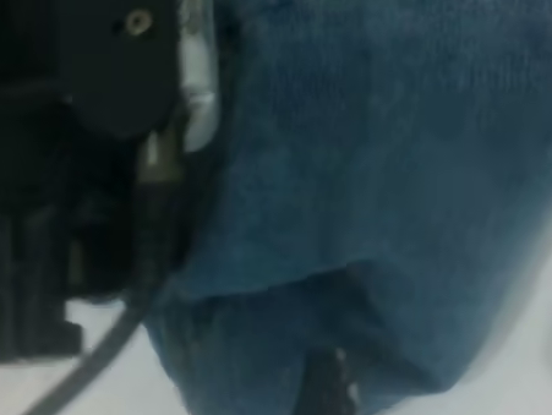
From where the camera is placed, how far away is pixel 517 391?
231 millimetres

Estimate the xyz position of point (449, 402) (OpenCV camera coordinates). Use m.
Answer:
(0.055, 0.062, 0.240)

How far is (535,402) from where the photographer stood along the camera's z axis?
228 mm

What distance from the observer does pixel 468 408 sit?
238 millimetres

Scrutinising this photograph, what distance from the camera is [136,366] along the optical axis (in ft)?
1.034

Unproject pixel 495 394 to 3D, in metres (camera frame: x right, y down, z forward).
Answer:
(0.068, 0.058, 0.234)

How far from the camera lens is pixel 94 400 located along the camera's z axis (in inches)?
12.81

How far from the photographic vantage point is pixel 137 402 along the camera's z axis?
31.3cm

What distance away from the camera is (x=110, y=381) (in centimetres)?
32.2

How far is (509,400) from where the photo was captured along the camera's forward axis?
0.760 ft

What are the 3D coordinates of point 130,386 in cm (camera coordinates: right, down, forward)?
(-6.2, 7.6, 31.6)

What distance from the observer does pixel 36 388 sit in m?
0.344
